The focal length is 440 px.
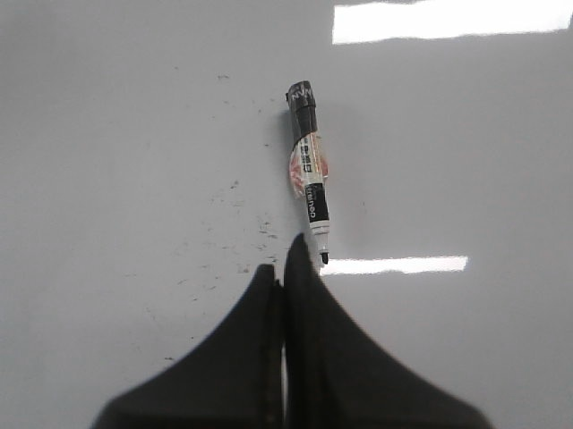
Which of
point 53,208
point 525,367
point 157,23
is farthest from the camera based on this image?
point 157,23

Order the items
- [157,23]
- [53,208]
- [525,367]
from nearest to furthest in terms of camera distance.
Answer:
1. [525,367]
2. [53,208]
3. [157,23]

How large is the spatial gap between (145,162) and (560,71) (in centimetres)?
34.2

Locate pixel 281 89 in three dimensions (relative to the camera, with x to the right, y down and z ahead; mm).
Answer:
(-5, -86, 361)

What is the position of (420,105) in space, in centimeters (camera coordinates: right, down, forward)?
(10.7, -7.2, 35.6)

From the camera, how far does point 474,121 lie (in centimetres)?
35.2

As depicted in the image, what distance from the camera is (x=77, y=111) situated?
1.186ft

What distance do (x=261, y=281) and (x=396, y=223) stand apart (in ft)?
0.79

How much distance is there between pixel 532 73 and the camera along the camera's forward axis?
0.36m

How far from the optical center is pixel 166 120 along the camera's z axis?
14.09 inches

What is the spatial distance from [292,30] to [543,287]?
0.28 m

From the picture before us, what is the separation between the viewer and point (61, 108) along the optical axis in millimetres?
363

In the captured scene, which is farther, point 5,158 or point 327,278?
point 5,158

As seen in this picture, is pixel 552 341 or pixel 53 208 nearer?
pixel 552 341

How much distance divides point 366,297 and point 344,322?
0.812ft

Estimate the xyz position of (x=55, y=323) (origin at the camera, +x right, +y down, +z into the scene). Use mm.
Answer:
(-170, 95, 325)

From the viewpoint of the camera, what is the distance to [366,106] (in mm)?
357

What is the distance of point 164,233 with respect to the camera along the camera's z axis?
33.8 centimetres

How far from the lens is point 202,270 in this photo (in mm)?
332

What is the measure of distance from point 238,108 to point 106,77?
11.4cm

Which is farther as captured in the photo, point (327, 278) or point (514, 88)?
point (514, 88)

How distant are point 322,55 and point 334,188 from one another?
0.11 metres

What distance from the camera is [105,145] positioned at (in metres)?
0.35
